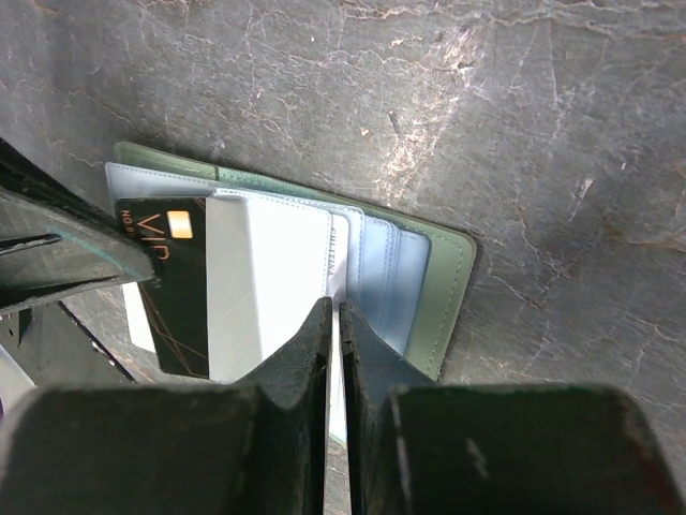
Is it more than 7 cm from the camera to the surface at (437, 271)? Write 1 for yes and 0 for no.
1

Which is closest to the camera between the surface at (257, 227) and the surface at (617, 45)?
surface at (617, 45)

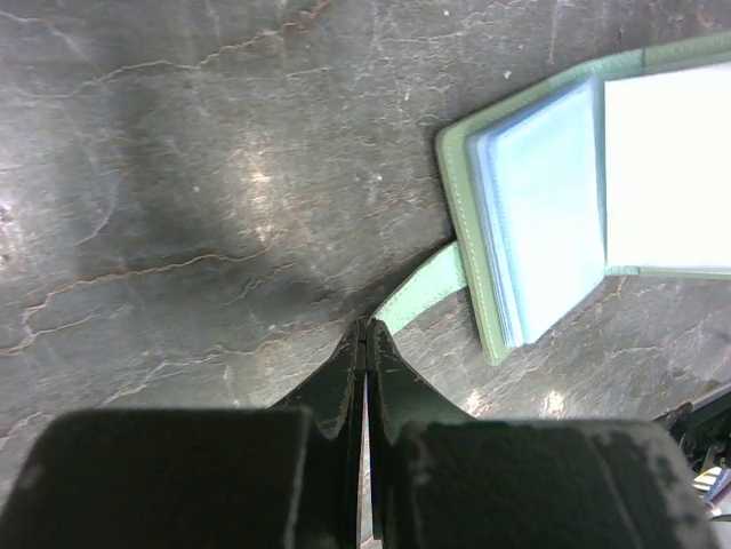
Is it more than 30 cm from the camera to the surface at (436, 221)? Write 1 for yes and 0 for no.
0

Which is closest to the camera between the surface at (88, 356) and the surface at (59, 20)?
surface at (59, 20)

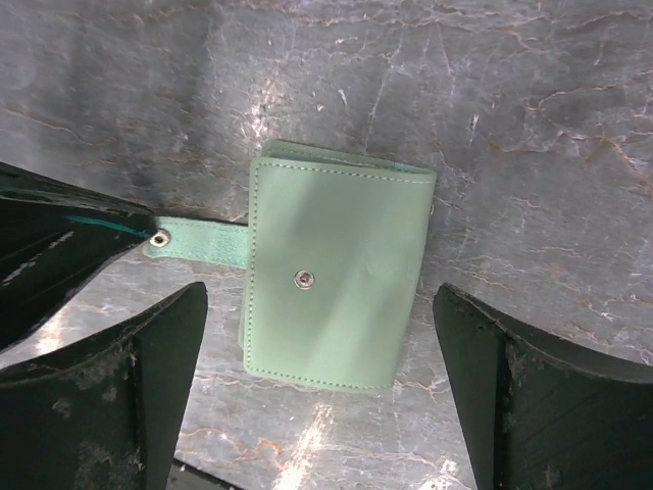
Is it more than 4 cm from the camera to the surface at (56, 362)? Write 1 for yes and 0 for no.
1

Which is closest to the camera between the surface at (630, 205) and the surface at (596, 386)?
surface at (596, 386)

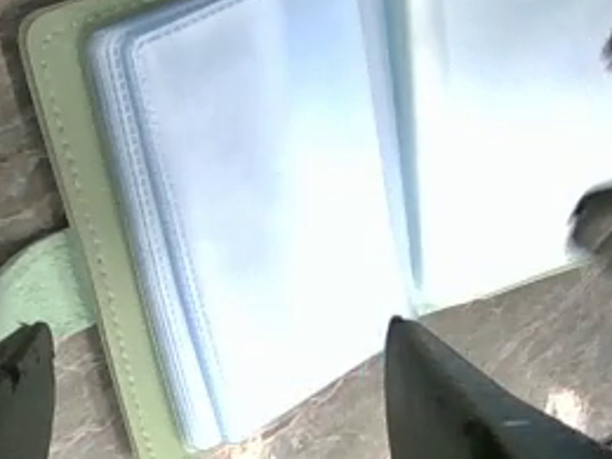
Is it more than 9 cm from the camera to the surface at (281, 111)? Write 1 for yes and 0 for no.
1

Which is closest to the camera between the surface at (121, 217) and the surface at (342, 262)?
surface at (121, 217)

